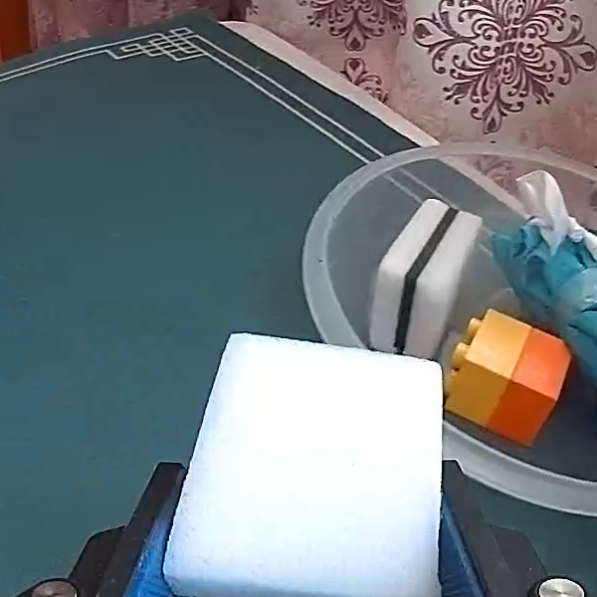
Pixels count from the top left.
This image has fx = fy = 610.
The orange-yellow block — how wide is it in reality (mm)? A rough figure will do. 42mm
